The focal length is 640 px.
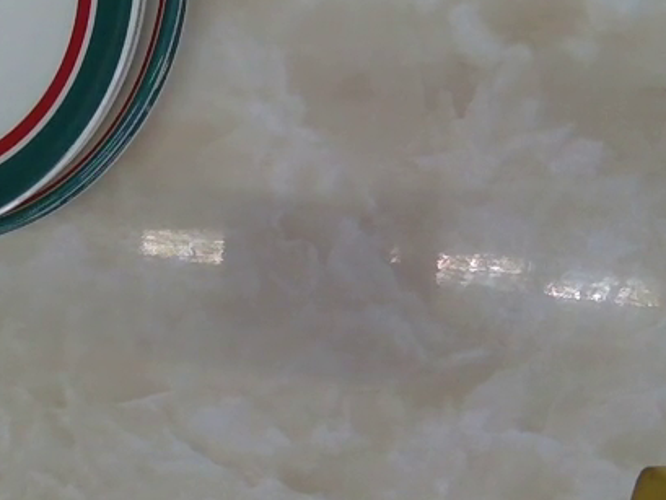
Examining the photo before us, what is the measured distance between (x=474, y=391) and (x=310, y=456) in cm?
7.1

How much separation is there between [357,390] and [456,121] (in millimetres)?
111

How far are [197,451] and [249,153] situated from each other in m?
0.122

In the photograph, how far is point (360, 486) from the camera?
25.9 centimetres

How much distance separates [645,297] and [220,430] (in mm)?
175

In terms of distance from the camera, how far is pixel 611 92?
242 millimetres

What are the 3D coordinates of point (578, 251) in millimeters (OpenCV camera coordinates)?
(94, 1, 249)

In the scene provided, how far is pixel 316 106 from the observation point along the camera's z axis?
243 millimetres

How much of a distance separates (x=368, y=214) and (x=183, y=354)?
92mm

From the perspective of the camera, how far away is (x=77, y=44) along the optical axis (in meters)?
0.207

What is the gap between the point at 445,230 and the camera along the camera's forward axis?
0.248m

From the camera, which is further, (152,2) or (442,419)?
(442,419)

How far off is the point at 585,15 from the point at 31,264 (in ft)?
0.760

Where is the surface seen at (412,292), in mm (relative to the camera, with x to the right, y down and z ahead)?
(31, 17, 250)

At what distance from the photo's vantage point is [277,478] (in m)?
0.259

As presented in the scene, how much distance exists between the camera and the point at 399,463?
0.258 m

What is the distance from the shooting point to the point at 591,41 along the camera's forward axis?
0.240 m

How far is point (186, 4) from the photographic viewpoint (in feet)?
0.708

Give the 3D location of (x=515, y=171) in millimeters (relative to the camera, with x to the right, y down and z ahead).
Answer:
(69, -29, 245)

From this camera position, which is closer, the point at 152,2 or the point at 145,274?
the point at 152,2
